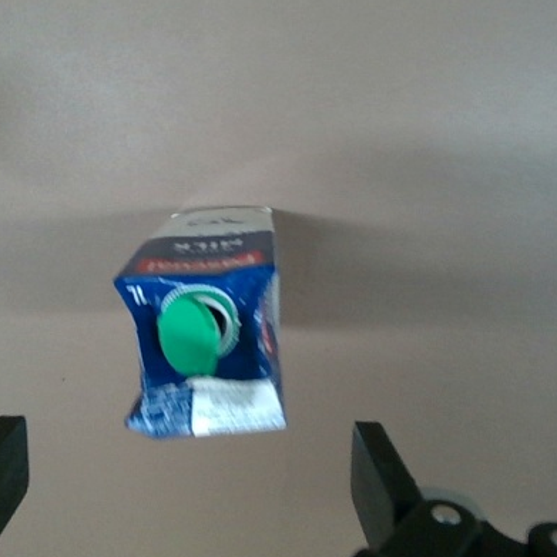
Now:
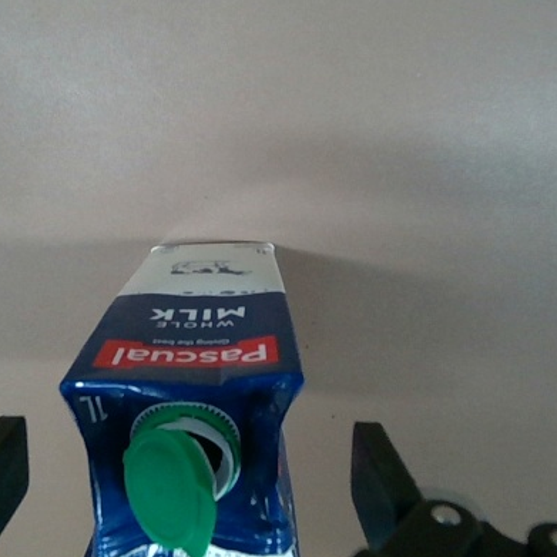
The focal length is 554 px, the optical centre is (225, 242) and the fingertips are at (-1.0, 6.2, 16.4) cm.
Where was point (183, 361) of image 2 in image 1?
[196, 267]
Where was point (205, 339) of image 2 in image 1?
[212, 256]
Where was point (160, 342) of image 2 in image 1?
[179, 259]
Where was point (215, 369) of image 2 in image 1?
[219, 269]
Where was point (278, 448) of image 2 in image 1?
[264, 320]
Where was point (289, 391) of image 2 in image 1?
[269, 280]
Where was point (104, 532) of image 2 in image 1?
[147, 376]
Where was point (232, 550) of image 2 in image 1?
[231, 380]
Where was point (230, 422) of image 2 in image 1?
[229, 301]
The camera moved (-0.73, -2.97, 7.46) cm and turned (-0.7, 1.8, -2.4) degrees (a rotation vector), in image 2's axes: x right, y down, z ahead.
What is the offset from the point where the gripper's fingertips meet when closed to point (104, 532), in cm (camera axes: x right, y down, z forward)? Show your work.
In image 1: (147, 376)
Lens distortion: small
Without the rotation = (147, 376) rotated by (0.7, -1.8, 2.4) degrees = (124, 366)
Disparity in y = 366 - 532 = -166 px
Pixels from centre = 366 - 242 = 124 px
Depth = (focal length * move down - pixels from centre * move ahead) / disparity = (554 * (-2.97) - 124 * 7.46) / (-166) = (-1645.38 - 925.04) / (-166) = -2570.42 / (-166) = 15.5 cm
Right of the camera = (x - centre x) * depth / focal length = (104 - 225) * 15.5 / 554 = -3.4 cm
Down from the camera = (y - centre y) * depth / focal length = (532 - 242) * 15.5 / 554 = 8.1 cm
Offset = (right, down, depth) - fingertips = (-3.4, 8.1, 15.5) - (-1.0, 6.2, 16.4) = (-2.4, 1.9, -0.9) cm
Between the fingers? no
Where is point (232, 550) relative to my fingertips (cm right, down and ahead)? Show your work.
In image 1: (231, 380)
Lens distortion: small
Without the rotation = (231, 380) rotated by (0.7, -1.8, 2.4) degrees = (208, 373)
Disparity in y = 373 - 550 = -177 px
Pixels from centre = 373 - 242 = 131 px
Depth = (focal length * move down - pixels from centre * move ahead) / disparity = (554 * (-2.97) - 131 * 7.46) / (-177) = (-1645.38 - 977.26) / (-177) = -2622.64 / (-177) = 14.8 cm
Right of the camera = (x - centre x) * depth / focal length = (232 - 225) * 14.8 / 554 = 0.2 cm
Down from the camera = (y - centre y) * depth / focal length = (550 - 242) * 14.8 / 554 = 8.2 cm
Offset = (right, down, depth) - fingertips = (0.2, 8.2, 14.8) - (-1.0, 6.2, 16.4) = (1.2, 2.0, -1.6) cm
Between the fingers? no
